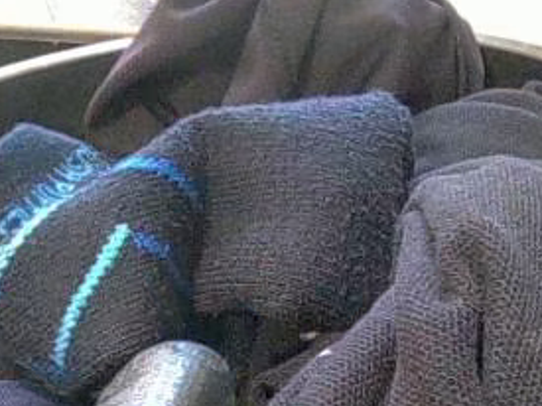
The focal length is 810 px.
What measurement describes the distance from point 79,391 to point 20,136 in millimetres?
110

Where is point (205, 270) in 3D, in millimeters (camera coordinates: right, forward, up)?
(-11, 145, -13)

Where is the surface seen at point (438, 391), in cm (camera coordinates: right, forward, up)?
(2.0, 9.0, -2.2)

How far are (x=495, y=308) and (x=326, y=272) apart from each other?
50 millimetres

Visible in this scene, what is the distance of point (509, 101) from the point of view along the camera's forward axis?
0.633ft

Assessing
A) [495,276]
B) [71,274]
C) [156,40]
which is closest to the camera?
[495,276]

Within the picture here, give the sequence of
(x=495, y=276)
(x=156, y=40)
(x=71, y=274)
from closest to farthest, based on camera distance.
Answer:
(x=495, y=276), (x=71, y=274), (x=156, y=40)

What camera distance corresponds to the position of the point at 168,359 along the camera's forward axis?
0.092 m

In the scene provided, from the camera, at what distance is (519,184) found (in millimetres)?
112

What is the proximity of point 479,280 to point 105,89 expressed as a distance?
0.168 m

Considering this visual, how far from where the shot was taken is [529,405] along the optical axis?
88mm

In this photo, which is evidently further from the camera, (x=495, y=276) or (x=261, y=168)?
(x=261, y=168)

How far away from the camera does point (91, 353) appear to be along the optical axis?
130 millimetres

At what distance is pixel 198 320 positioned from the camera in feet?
0.474

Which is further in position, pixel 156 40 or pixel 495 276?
pixel 156 40

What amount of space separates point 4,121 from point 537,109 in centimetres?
20.3

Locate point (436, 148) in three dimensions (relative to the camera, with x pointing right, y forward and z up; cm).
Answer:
(4.1, 19.6, 1.3)

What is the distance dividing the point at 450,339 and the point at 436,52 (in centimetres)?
15.8

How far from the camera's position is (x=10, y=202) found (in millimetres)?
210

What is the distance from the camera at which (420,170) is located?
190 mm

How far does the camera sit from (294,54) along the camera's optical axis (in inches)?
8.72
